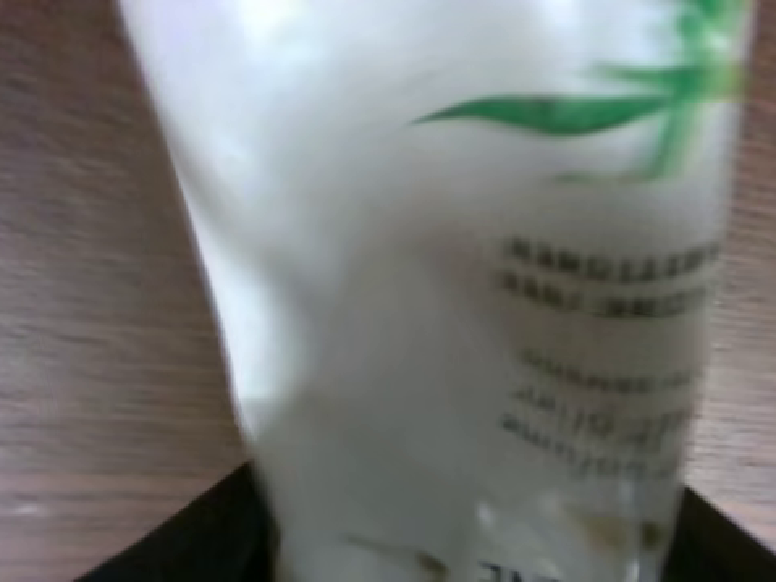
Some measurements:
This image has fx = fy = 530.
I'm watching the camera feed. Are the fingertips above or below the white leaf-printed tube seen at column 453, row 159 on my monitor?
In the photo, the fingertips are below the white leaf-printed tube seen at column 453, row 159.

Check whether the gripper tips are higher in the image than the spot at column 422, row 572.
Yes.

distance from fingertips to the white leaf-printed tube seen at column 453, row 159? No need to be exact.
6 centimetres away.

